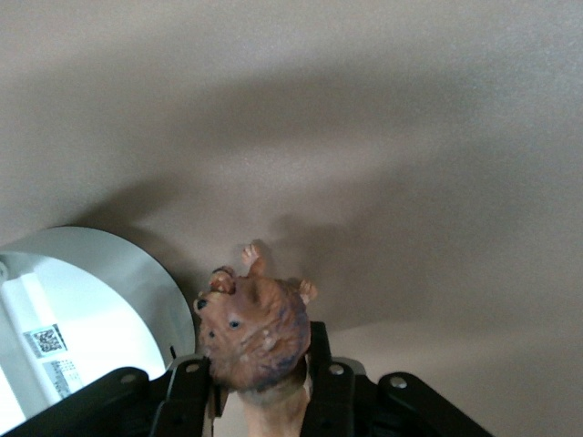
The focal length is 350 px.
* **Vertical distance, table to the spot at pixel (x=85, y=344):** 32 mm
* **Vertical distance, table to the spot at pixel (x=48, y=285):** 33 mm
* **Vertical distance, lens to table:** 163 mm
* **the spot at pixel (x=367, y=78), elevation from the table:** 0 mm
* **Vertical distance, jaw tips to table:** 21 mm
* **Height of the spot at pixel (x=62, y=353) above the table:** 27 mm
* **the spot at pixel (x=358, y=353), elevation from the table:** 0 mm
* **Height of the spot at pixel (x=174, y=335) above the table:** 21 mm
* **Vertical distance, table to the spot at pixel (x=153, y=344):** 36 mm
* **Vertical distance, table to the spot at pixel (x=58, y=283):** 34 mm
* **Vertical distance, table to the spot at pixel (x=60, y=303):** 33 mm
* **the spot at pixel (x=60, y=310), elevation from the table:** 32 mm
